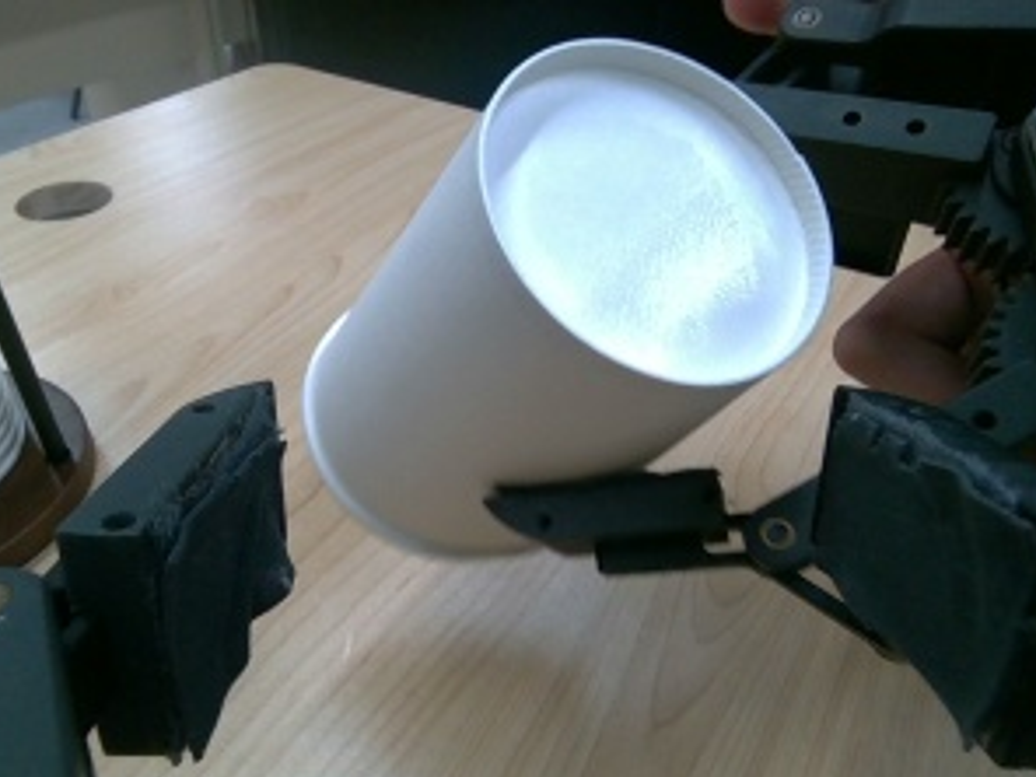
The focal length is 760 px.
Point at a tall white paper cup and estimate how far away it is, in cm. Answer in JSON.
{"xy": [603, 281], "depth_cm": 11.1}
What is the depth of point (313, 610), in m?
0.22
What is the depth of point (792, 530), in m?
0.12
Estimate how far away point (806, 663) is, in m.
0.21
